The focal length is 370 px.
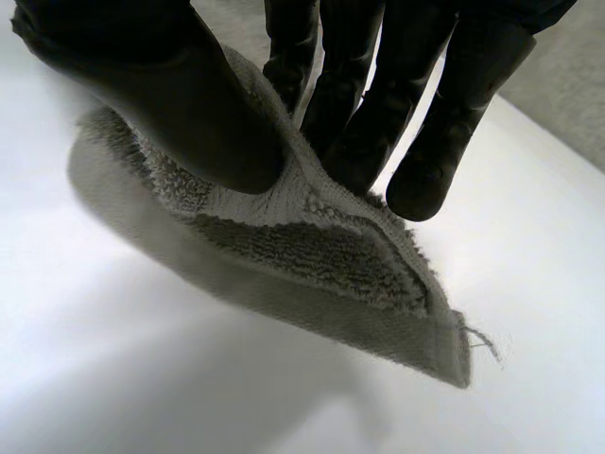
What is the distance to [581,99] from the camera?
54.6cm

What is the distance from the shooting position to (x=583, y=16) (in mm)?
524

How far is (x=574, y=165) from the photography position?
0.505 metres

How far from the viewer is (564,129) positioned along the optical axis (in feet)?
1.866

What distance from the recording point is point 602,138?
53.8cm

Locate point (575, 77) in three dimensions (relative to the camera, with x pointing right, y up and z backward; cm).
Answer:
(40.8, 21.7, -54.5)

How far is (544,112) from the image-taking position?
1.911 ft

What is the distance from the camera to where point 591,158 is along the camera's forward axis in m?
0.553

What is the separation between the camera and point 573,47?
53.9cm

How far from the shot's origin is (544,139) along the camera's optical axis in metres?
0.543

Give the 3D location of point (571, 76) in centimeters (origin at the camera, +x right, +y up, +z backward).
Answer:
(40.5, 22.0, -54.9)
